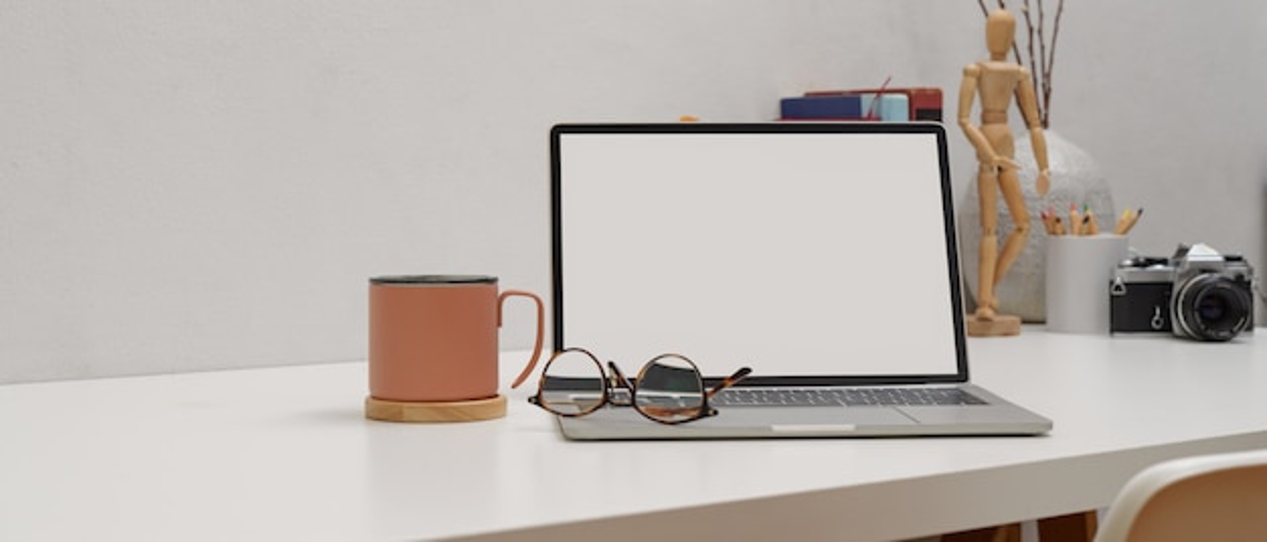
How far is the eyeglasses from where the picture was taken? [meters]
Approximately 1.46m

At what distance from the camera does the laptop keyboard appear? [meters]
Approximately 1.55m

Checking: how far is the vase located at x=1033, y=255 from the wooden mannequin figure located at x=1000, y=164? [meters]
Approximately 0.14m

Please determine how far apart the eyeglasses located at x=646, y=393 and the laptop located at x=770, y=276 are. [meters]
Approximately 0.20m

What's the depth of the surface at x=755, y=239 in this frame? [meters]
Approximately 1.64m

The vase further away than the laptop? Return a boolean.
True

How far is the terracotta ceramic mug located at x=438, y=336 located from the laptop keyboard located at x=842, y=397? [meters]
Approximately 0.28m

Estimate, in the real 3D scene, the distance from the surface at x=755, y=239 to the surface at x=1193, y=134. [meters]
Approximately 1.09m

